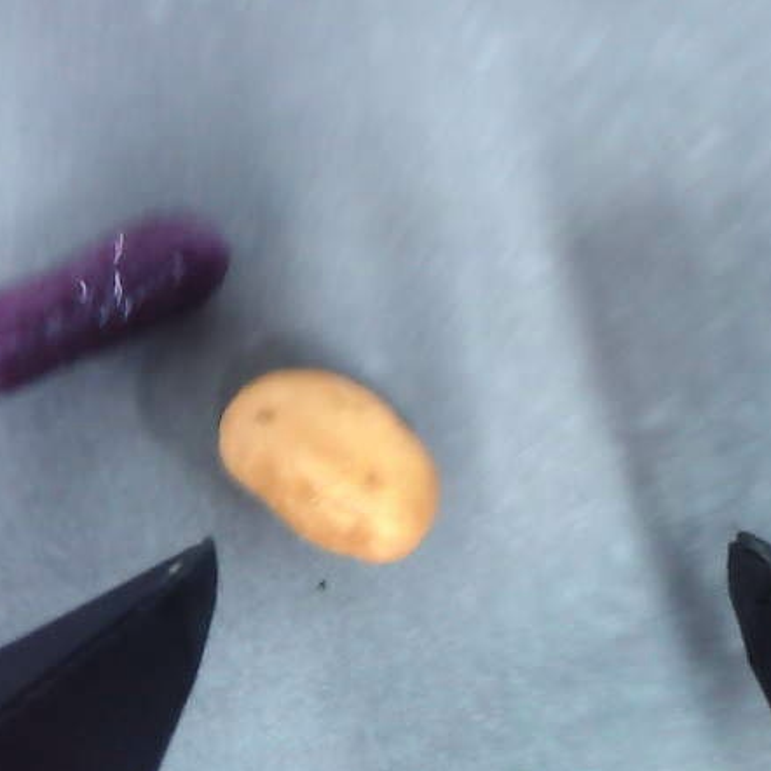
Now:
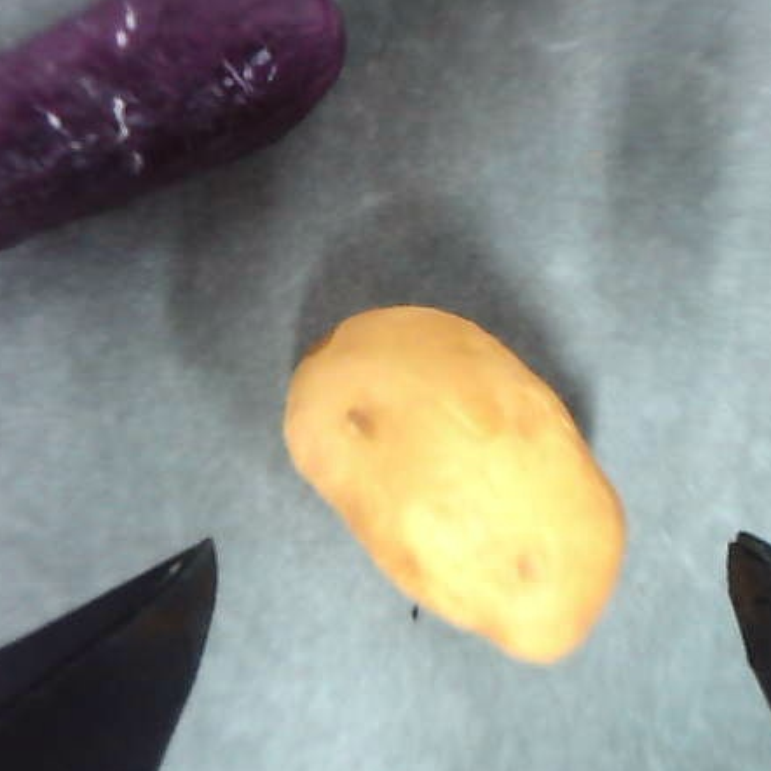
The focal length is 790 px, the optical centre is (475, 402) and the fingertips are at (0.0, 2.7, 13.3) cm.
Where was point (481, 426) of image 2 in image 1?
[335, 404]
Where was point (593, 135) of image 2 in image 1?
[377, 295]
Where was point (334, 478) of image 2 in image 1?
[255, 454]
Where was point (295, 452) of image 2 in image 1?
[228, 451]
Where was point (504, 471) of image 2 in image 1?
[352, 424]
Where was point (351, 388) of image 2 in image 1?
[258, 401]
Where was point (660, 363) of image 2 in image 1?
[450, 410]
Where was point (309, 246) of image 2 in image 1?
[222, 365]
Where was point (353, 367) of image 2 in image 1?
[257, 393]
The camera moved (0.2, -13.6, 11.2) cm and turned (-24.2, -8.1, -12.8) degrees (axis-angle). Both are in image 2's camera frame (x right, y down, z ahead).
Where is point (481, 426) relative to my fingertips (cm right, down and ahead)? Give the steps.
In image 1: (335, 404)
Lens distortion: small
Without the rotation = (335, 404) rotated by (24.2, 8.1, 12.8) degrees = (484, 32)
Shift in y = 32 − 426 = -394 px
Pixels from centre = 32 − 402 = -370 px
Depth = (focal length × move down − pixels from centre × move ahead) / shift = (790 × (-13.6) − (-370) × 11.2) / (-394) = (-10744 − (-4144)) / (-394) = -6600 / (-394) = 16.8 cm
Right of the camera = (x − centre x) × depth / focal length = (481 − 475) × 16.8 / 790 = 0.1 cm
Down from the camera = (y − centre y) × depth / focal length = (426 − 402) × 16.8 / 790 = 0.5 cm
From the fingertips = (right, down, depth) − fingertips = (0.1, 0.5, 16.8) − (0.0, 2.7, 13.3) = (0.1, -2.2, 3.5) cm
Between the fingers? no
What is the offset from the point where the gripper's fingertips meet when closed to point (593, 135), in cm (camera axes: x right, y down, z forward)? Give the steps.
In image 1: (377, 295)
Lens distortion: small
Without the rotation = (377, 295) rotated by (24.2, 8.1, 12.8) degrees = (555, -96)
Shift in y = -96 − 135 = -231 px
Pixels from centre = -96 − 402 = -498 px
Depth = (focal length × move down − pixels from centre × move ahead) / shift = (790 × (-13.6) − (-498) × 11.2) / (-231) = (-10744 − (-5577.6)) / (-231) = -5166.4 / (-231) = 22.4 cm
Right of the camera = (x − centre x) × depth / focal length = (593 − 475) × 22.4 / 790 = 3.3 cm
Down from the camera = (y − centre y) × depth / focal length = (135 − 402) × 22.4 / 790 = -7.6 cm
From the fingertips = (right, down, depth) − fingertips = (3.3, -7.6, 22.4) − (0.0, 2.7, 13.3) = (3.3, -10.3, 9.1) cm
Between the fingers? no
